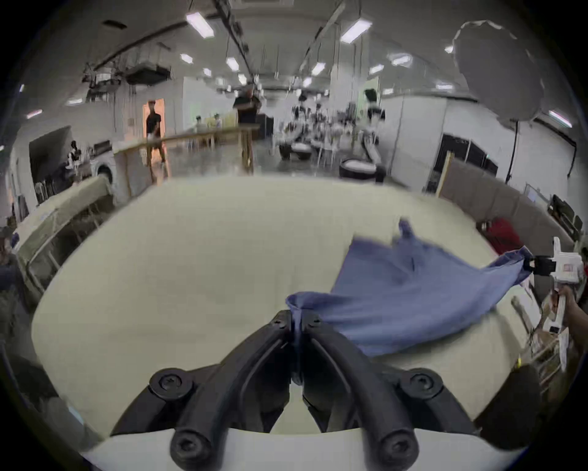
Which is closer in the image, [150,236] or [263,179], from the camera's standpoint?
[150,236]

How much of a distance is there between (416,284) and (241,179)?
0.878 m

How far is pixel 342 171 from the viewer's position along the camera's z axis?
2.436 m

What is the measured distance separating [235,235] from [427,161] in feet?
9.980

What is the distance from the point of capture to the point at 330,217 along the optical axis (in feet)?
1.879

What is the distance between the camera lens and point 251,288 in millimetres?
312

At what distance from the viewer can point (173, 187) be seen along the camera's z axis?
2.553 feet

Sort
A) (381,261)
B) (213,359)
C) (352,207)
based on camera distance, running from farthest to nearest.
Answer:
(352,207), (381,261), (213,359)

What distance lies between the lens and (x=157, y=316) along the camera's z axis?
0.748 feet

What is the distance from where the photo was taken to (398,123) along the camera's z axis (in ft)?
8.116

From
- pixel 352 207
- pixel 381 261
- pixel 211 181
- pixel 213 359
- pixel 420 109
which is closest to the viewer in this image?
pixel 213 359

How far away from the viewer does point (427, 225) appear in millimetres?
597

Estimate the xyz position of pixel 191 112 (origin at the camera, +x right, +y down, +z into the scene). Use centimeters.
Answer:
(-383.5, -464.3, 469.7)

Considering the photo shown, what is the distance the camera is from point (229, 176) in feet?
3.019

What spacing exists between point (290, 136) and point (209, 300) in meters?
3.766

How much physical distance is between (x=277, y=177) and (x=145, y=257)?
0.758 m

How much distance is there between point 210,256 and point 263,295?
0.551 feet

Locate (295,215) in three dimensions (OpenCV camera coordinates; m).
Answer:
(0.003, -0.068, 0.565)

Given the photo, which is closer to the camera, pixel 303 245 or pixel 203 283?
pixel 203 283

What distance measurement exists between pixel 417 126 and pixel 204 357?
3544 mm

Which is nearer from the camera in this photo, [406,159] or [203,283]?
[203,283]

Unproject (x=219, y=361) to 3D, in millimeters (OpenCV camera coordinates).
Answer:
(-106, 177, 190)

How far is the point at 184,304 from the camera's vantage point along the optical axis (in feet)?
0.856
